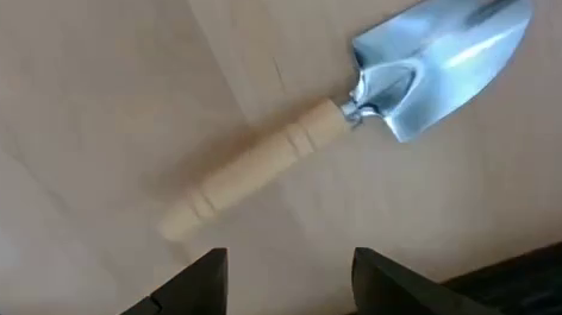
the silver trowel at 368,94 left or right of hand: right
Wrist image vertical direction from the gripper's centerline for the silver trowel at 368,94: up
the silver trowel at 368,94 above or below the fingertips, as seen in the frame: above
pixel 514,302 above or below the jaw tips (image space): below
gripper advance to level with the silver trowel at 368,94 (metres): 0.07
